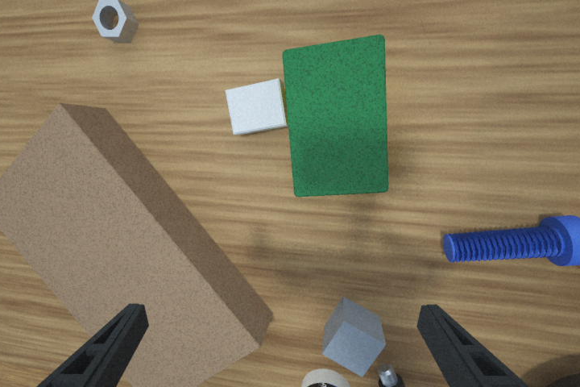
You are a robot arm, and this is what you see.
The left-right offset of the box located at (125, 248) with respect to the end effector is 12 centimeters to the left.
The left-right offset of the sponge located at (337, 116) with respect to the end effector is 3 centimeters to the right.
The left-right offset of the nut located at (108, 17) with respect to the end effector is 14 centimeters to the left.
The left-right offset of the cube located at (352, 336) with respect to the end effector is 5 centimeters to the right.
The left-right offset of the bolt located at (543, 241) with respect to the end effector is 16 centimeters to the right.
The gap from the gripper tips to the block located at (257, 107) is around 15 centimeters.
